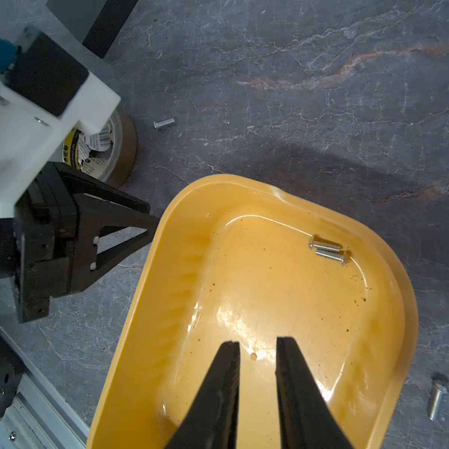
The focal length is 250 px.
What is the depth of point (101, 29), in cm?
28.9
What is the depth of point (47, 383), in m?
0.292
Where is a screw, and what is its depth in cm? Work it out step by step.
Location: (439, 391)
Opposite edges: (434, 420), (442, 380)
Span in pixels = sqrt((442 - 434)^2 + (420 - 380)^2) = 41 px
Physical span ≈ 2.6 cm
Distance = focal length * physical span / span in pixels = 250 * 2.6 / 41 = 15.9 cm
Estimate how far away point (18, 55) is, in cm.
12.6
